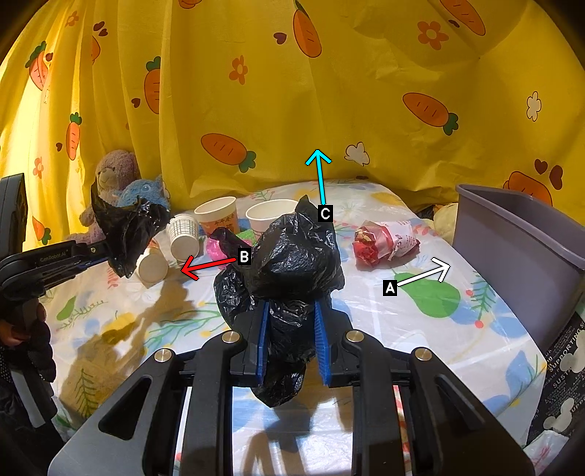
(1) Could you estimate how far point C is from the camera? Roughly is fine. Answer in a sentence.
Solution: Point C appears at a camera distance of 50 centimetres.
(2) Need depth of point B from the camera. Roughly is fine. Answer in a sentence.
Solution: As far as I can tell, point B is 34 centimetres from the camera.
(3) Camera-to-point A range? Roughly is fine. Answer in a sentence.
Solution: From the viewpoint of this photo, point A is 23 centimetres away.
